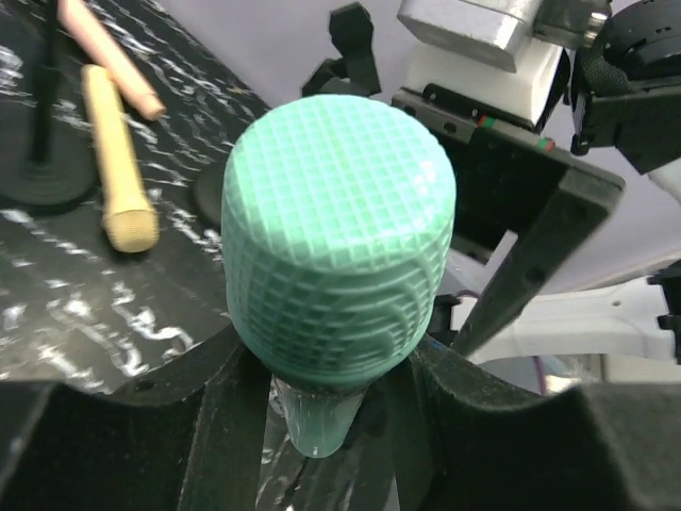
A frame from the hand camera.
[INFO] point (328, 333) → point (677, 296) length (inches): 17
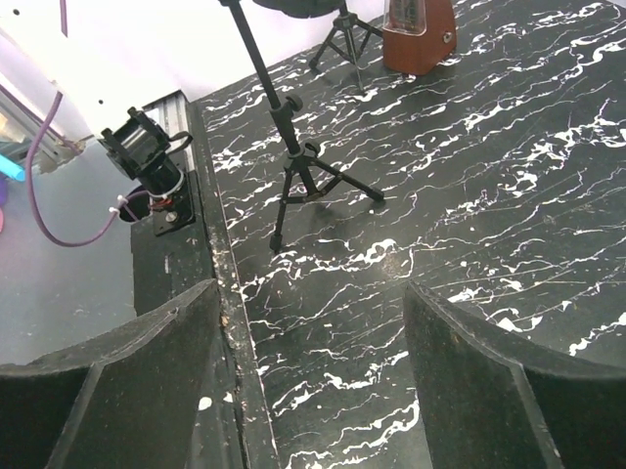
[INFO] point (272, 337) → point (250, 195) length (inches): 9
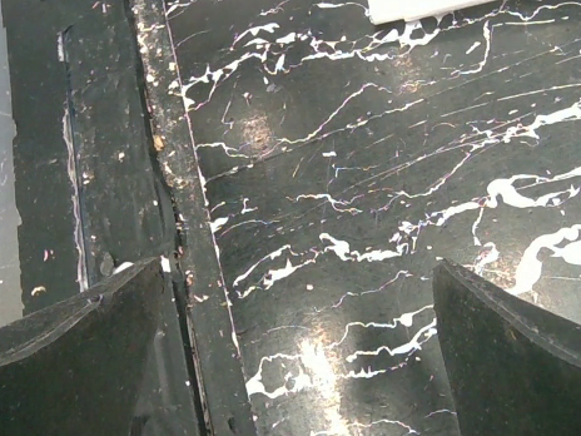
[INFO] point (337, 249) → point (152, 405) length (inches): 6
